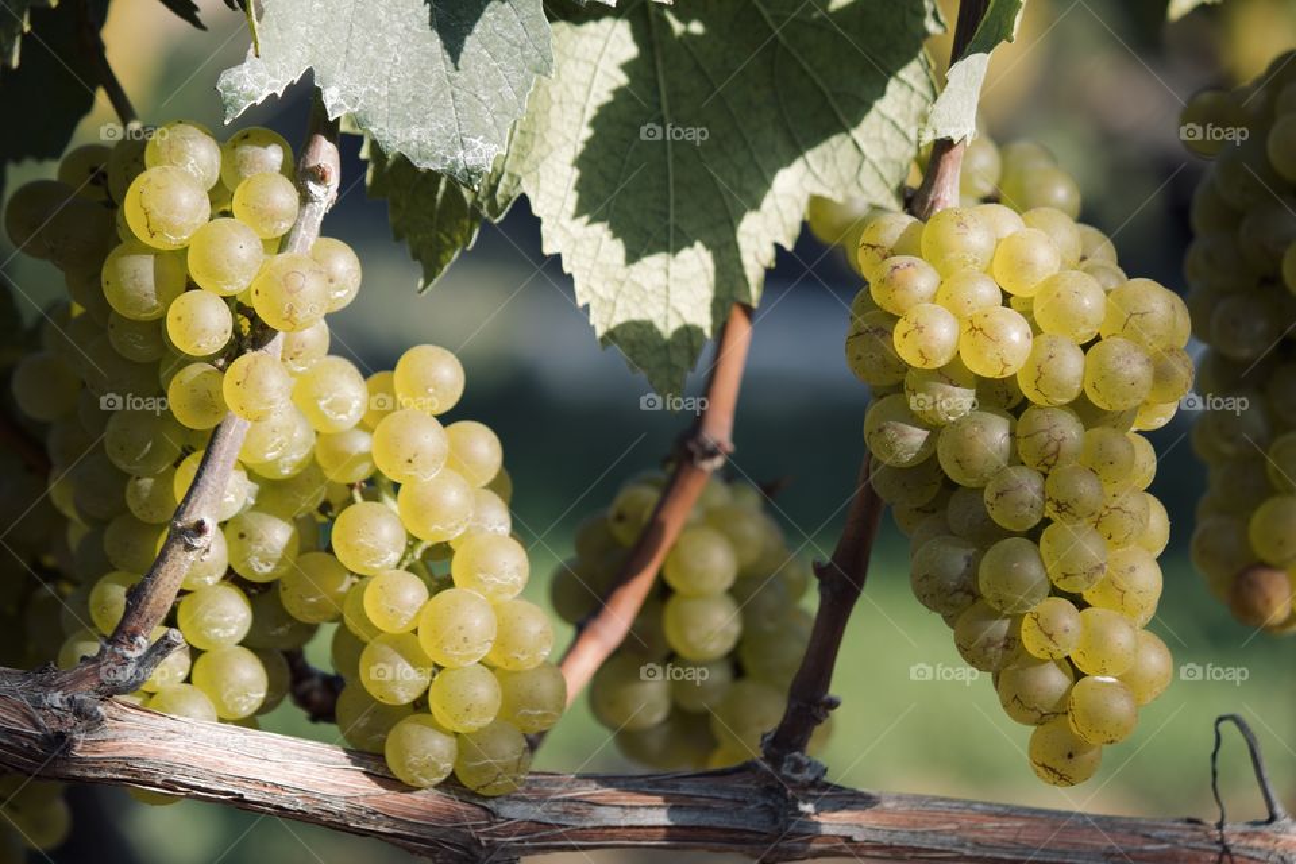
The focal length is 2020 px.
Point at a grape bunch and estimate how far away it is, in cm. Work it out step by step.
Pixel: (1025, 444)
Endpoints: (976, 142), (1084, 779)
Apparent size = sqrt((1084 - 976)**2 + (779 - 142)**2) = 646 px
Physical size ~ 12.0 cm
Distance from the camera = focal length * physical size / apparent size = 2020 * 12.0 / 646 = 37.5 cm
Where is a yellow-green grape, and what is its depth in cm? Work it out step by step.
Pixel: (166, 207)
Endpoints: (122, 208), (211, 205)
Apparent size = sqrt((211 - 122)**2 + (208 - 205)**2) = 89 px
Physical size ~ 1.6 cm
Distance from the camera = focal length * physical size / apparent size = 2020 * 1.6 / 89 = 36.3 cm
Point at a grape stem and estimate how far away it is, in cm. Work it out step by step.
Pixel: (213, 467)
Endpoints: (112, 694), (335, 123)
Apparent size = sqrt((335 - 112)**2 + (694 - 123)**2) = 613 px
Physical size ~ 11.0 cm
Distance from the camera = focal length * physical size / apparent size = 2020 * 11.0 / 613 = 36.2 cm
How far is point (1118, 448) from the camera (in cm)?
37.2
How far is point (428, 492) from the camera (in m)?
0.398
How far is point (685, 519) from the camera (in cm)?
49.3
